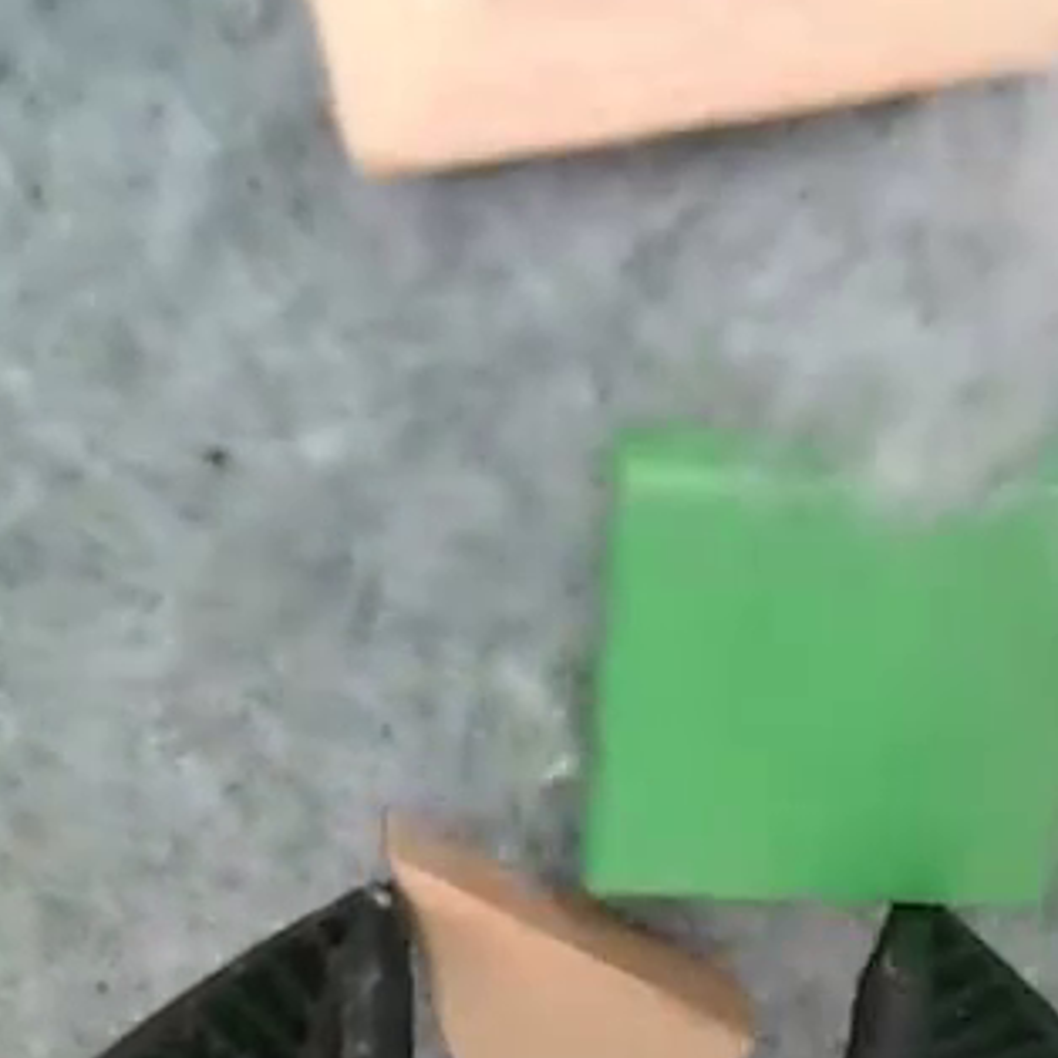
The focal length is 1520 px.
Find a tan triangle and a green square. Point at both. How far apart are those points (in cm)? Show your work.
Tan triangle: at (567, 1052), depth ≈ 12.3 cm
Green square: at (844, 682), depth ≈ 10.7 cm
Difference in the image plane ≈ 3.6 cm
Depth difference = 12.3 − 10.7 = 1.6 cm
Straight-line distance = √(difference in the image plane² + depth difference²) = √(3.6² + 1.6²) = 3.9 cm
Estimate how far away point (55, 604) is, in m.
0.114
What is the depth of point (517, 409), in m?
0.107
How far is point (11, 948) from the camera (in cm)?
12.8
